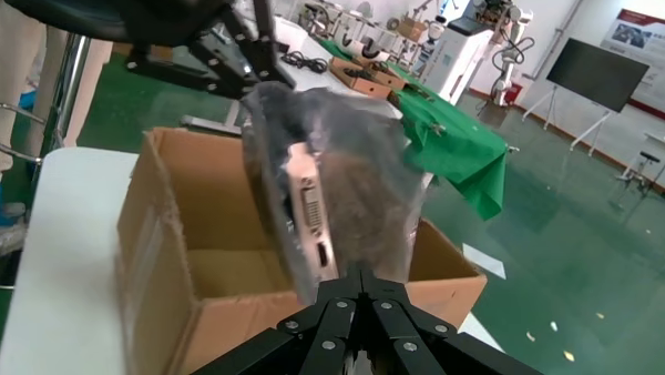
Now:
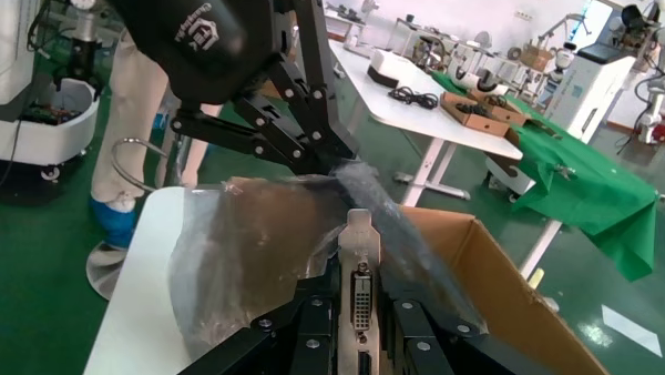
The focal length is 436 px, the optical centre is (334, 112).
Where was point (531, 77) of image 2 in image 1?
[407, 46]
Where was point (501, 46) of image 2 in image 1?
[381, 16]
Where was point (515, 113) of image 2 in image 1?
[396, 78]
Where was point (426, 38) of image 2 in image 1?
[311, 6]
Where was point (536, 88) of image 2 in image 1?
[412, 57]
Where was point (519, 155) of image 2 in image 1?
[399, 116]
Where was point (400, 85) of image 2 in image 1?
[291, 50]
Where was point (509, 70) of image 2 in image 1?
[388, 40]
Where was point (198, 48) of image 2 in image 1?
out of view
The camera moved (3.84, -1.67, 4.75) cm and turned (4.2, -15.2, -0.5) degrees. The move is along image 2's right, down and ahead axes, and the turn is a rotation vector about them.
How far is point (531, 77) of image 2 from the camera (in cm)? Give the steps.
In image 1: (407, 46)
Lens distortion: small
With the camera's turn undone = (407, 46) rotated by (-4.2, 15.2, 0.5) degrees = (534, 76)
Shift in x = 534 - 531 = 3 px, too small to triangulate
Depth ≈ 591.1 cm
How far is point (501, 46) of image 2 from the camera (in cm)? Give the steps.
In image 1: (381, 16)
Lens distortion: small
With the camera's turn undone = (381, 16) rotated by (-4.2, 15.2, 0.5) degrees = (504, 45)
Shift in x = 504 - 501 = 3 px, too small to triangulate
Depth ≈ 649.6 cm
